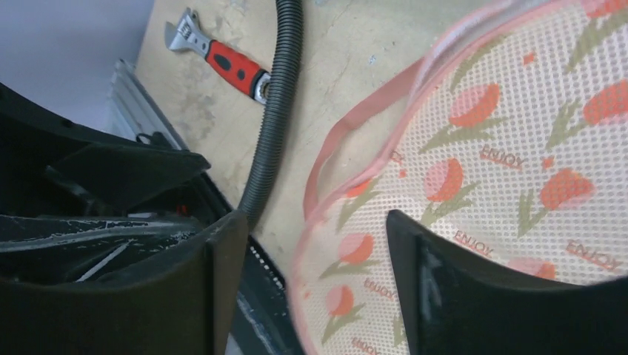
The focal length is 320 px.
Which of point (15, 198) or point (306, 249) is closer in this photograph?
point (15, 198)

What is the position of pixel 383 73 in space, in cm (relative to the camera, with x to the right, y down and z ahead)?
(5.3, -9.0, 26.4)

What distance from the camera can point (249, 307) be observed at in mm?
366

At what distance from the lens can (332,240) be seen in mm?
238

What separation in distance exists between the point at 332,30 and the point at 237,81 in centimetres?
12.3

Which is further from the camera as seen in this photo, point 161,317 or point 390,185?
point 390,185

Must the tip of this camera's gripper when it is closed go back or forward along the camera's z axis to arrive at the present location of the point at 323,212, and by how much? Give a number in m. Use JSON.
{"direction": "forward", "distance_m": 0.089}

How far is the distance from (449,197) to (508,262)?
0.050m

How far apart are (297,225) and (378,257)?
0.121 metres

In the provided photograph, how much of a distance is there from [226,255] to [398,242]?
7.4 centimetres

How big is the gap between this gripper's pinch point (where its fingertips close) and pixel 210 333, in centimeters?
6.5

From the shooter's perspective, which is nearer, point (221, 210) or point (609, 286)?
point (609, 286)

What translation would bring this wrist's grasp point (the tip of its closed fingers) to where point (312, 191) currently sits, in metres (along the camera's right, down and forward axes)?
(-0.006, -0.007, 0.160)

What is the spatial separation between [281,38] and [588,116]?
0.812 ft

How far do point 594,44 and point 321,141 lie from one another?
8.00 inches

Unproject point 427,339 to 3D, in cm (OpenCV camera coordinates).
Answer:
(3.6, 5.2, 10.7)

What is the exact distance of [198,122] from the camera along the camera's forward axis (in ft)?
1.416

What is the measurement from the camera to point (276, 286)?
0.343 metres

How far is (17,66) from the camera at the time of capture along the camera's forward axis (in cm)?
48.4

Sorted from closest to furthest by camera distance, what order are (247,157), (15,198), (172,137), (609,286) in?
(609,286), (15,198), (247,157), (172,137)

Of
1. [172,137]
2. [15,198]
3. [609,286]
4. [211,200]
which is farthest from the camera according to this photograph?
[172,137]

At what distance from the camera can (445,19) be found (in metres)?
0.234

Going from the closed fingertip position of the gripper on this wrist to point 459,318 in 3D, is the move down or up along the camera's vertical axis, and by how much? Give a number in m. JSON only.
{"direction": "down", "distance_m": 0.020}

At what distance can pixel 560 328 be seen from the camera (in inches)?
2.02

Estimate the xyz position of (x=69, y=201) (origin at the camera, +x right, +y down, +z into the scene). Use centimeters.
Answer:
(-15.6, 1.2, 19.8)

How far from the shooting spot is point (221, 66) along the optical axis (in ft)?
1.223

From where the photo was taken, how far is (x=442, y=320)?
9.4 centimetres
